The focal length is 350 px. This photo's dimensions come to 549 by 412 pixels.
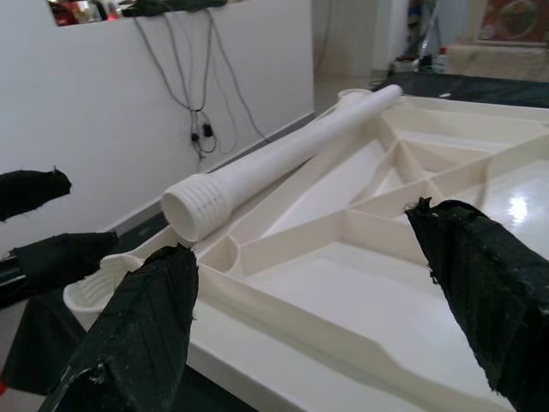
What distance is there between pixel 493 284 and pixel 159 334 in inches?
2.75

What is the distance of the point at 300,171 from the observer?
0.33 metres

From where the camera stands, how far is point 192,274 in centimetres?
9.9

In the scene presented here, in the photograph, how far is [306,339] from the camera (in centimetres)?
18.2

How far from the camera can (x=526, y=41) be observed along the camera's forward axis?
893 millimetres

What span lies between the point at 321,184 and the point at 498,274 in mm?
275

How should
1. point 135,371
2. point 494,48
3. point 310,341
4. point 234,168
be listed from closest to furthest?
point 135,371
point 310,341
point 234,168
point 494,48

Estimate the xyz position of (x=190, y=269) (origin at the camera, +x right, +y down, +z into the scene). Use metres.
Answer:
(-0.024, 0.019, 0.097)

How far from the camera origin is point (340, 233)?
0.860 ft

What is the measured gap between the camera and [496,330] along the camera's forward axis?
6.7 cm

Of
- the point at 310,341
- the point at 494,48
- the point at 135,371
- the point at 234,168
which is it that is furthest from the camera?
the point at 494,48

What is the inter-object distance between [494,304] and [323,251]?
186mm

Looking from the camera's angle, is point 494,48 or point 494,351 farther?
point 494,48

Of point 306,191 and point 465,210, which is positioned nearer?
point 465,210

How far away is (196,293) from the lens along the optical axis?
3.92 inches

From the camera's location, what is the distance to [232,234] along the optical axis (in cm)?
25.2

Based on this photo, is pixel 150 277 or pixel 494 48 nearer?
pixel 150 277

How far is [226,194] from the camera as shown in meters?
0.27

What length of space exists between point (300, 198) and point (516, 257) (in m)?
0.25

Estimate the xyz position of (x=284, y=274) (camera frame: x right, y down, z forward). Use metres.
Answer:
(0.006, 0.049, 0.233)

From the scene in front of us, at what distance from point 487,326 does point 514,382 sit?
10mm

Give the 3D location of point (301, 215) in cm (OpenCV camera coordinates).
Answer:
(2.2, 1.1, 29.6)
